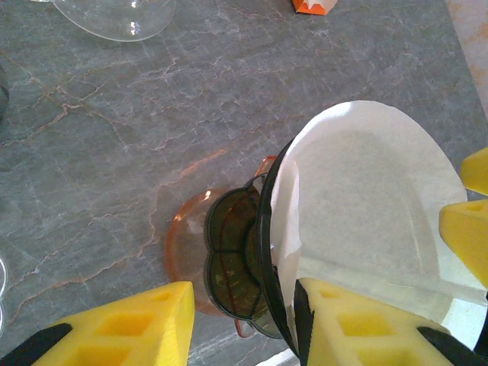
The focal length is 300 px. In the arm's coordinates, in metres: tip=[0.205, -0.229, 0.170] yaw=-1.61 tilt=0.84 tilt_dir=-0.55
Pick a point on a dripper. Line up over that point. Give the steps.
Dripper: pixel (232, 252)
Going straight down, the gripper lands at: (146, 276)
Error right in the picture ≈ 0.030 m
Error up in the picture ≈ 0.015 m
Picture right, in the arm's axes = (cos(yaw), sin(yaw)) = (cos(-1.61), sin(-1.61)) = (-0.039, -0.999)
Picture up, in the arm's axes = (-sin(yaw), cos(yaw)) = (0.999, -0.039)
Move = error right × picture right + error up × picture up = 0.030 × (-0.039, -0.999) + 0.015 × (0.999, -0.039) = (0.014, -0.031) m
New position = tip + move = (0.205, -0.229) + (0.014, -0.031) = (0.219, -0.260) m
Length of the move = √(0.014² + (-0.031)²) = 0.034 m
Lined up before the move (within 0.02 m)? 0.034 ≥ 0.02, so no
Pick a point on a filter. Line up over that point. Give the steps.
Filter: pixel (366, 198)
Going straight down, the gripper lands at: (146, 276)
Error right in the picture ≈ 0.071 m
Error up in the picture ≈ 0.038 m
Picture right, in the arm's axes = (cos(yaw), sin(yaw)) = (cos(-1.61), sin(-1.61)) = (-0.039, -0.999)
Picture up, in the arm's axes = (-sin(yaw), cos(yaw)) = (0.999, -0.039)
Move = error right × picture right + error up × picture up = 0.071 × (-0.039, -0.999) + 0.038 × (0.999, -0.039) = (0.035, -0.072) m
New position = tip + move = (0.205, -0.229) + (0.035, -0.072) = (0.240, -0.301) m
Length of the move = √(0.035² + (-0.072)²) = 0.080 m
Lined up before the move (within 0.02 m)? 0.080 ≥ 0.02, so no
